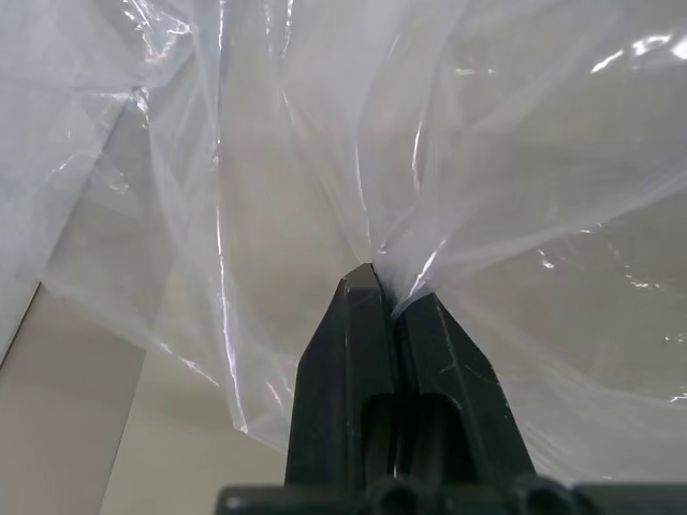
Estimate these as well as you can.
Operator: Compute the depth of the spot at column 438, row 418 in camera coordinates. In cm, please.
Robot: 6.2 cm
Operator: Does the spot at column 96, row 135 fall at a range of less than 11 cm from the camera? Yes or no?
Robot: no
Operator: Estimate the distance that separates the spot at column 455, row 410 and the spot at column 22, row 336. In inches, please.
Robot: 7.8 in
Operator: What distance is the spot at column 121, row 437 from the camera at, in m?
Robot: 0.152 m
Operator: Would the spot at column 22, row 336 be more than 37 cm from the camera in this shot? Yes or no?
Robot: no
